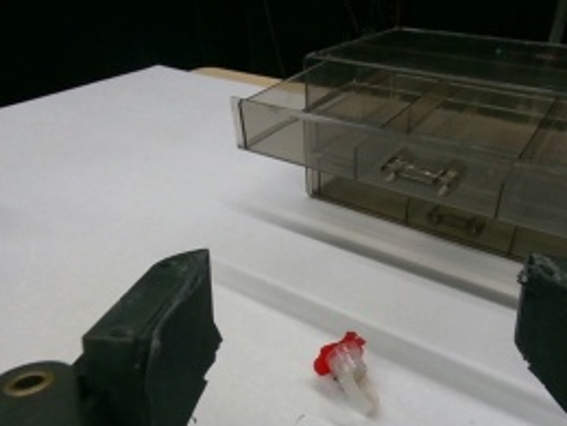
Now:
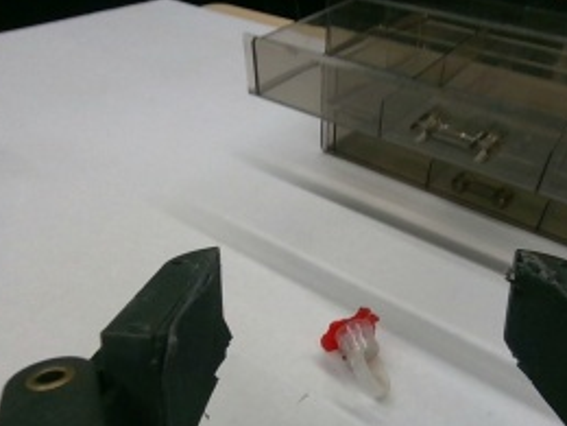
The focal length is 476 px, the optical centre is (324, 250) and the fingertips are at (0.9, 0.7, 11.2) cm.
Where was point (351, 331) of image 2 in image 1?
[340, 353]
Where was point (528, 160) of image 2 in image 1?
[490, 191]
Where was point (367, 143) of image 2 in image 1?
[350, 186]
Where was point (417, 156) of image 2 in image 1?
[395, 195]
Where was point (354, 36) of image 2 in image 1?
[330, 92]
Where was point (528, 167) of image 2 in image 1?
[489, 197]
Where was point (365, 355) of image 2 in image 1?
[354, 374]
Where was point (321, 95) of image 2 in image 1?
[304, 145]
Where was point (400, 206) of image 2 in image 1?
[382, 241]
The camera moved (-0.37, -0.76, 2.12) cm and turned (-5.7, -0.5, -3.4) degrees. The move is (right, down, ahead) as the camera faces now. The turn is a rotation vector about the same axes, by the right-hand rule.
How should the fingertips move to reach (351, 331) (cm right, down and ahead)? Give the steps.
Match in image 1: (340, 353)
Lens distortion: small
Without the rotation = (340, 353) rotated by (5.7, 0.5, 3.4) degrees = (339, 305)
Shift in y = 305 - 331 = -26 px
Pixels from centre = 305 - 250 = 55 px
Depth = (focal length * move down - pixels from centre * move ahead) / shift = (476 * (-0.76) - 55 * 2.12) / (-26) = (-361.76 - 116.6) / (-26) = -478.36 / (-26) = 18.4 cm
Right of the camera = (x - centre x) * depth / focal length = (351 - 324) * 18.4 / 476 = 1.0 cm
Down from the camera = (y - centre y) * depth / focal length = (331 - 250) * 18.4 / 476 = 3.1 cm
Offset = (right, down, depth) - fingertips = (1.0, 3.1, 18.4) - (0.9, 0.7, 11.2) = (0.1, 2.4, 7.2) cm
Between the fingers? no
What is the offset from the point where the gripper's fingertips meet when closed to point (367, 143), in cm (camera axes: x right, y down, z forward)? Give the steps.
Match in image 1: (350, 186)
Lens distortion: small
Without the rotation = (350, 186) rotated by (5.7, 0.5, 3.4) degrees = (360, 139)
Shift in x = 360 - 367 = -7 px, too small to triangulate
Depth by eye ≈ 31.0 cm
Right of the camera = (x - centre x) * depth / focal length = (367 - 324) * 31.0 / 476 = 2.8 cm
Down from the camera = (y - centre y) * depth / focal length = (143 - 250) * 31.0 / 476 = -7.0 cm
Offset = (right, down, depth) - fingertips = (2.8, -7.0, 31.0) - (0.9, 0.7, 11.2) = (1.9, -7.7, 19.8) cm
Between the fingers? no
